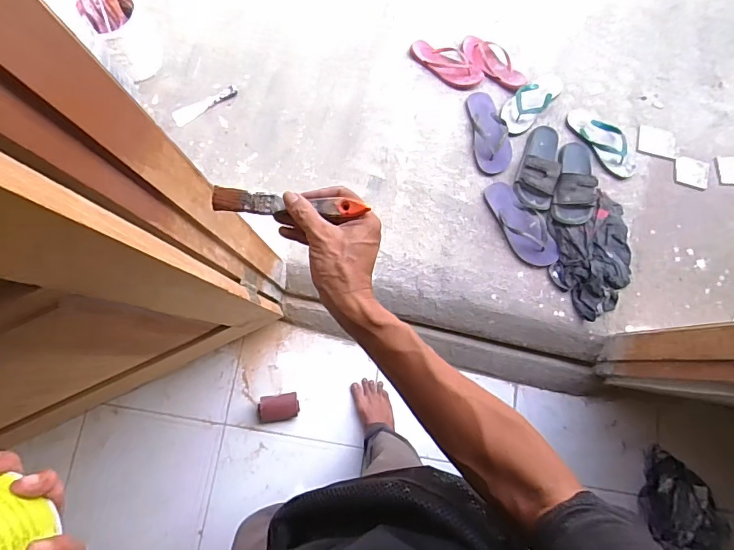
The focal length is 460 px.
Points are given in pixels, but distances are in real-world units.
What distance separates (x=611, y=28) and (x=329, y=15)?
2.877 ft

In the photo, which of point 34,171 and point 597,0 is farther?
point 597,0

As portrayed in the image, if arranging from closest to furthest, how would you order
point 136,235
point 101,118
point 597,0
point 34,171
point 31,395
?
point 34,171
point 101,118
point 136,235
point 31,395
point 597,0

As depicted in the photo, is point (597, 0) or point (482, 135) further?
point (597, 0)

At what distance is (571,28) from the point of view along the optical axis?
1407 mm

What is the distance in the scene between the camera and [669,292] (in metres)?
1.186

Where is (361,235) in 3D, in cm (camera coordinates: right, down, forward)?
(-0.5, -3.9, 43.9)

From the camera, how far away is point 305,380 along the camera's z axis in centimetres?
129.9

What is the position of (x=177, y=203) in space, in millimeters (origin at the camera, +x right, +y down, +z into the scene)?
(-241, -92, 576)

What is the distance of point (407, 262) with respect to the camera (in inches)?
48.36

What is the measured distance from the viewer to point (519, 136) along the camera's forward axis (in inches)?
51.49

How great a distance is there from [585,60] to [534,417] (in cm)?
107.8

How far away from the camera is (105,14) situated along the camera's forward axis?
1.223 m

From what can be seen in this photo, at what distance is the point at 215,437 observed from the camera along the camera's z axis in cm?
127.7

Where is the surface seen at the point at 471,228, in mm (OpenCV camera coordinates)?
(283, -128, 1244)

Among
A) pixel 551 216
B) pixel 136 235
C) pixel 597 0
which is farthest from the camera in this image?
pixel 597 0

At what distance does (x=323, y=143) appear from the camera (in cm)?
130.8

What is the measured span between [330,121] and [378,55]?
0.259m

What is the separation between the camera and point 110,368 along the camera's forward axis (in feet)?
3.200

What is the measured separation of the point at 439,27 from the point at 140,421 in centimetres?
147.9

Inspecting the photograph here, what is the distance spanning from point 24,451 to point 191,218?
3.501 ft

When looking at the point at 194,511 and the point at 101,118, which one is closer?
the point at 101,118

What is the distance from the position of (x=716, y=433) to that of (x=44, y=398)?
71.76 inches
